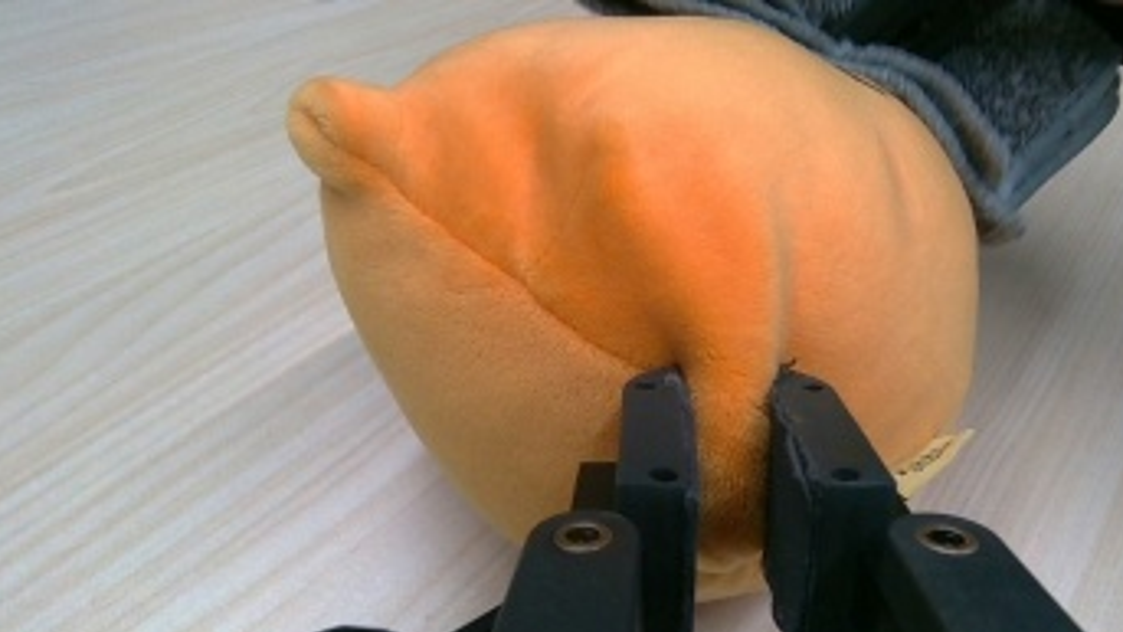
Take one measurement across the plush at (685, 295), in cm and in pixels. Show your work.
True size ≈ 11.1 cm
Opposite edges: (384, 373), (974, 222)
Size in pixels = √((974 − 384)² + (373 − 222)²) = 609 px
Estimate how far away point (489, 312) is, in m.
0.099
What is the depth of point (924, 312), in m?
0.116
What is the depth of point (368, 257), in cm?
10.0
